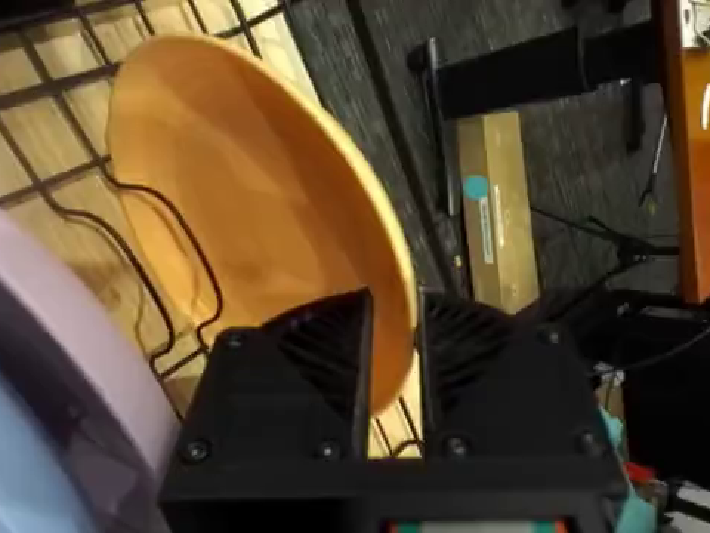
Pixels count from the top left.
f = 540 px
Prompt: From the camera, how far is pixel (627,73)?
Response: About 1.133 metres from the camera.

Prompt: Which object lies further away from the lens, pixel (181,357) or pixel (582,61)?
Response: The more distant is pixel (582,61).

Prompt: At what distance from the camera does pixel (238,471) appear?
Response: I'd estimate 0.116 metres.

